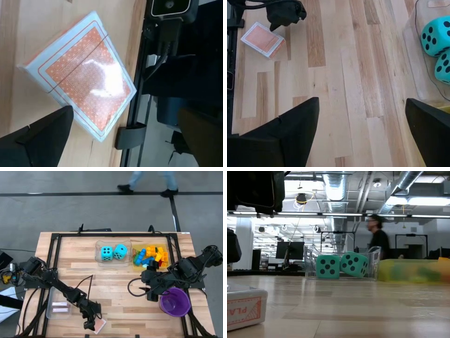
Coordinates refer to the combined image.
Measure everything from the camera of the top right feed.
Whether the cards at pixel (261, 38) is to the gripper's right.
no
Teleop check — nudging the hand 0.6 m forward, would it still be short of the cards at pixel (261, 38)?
no
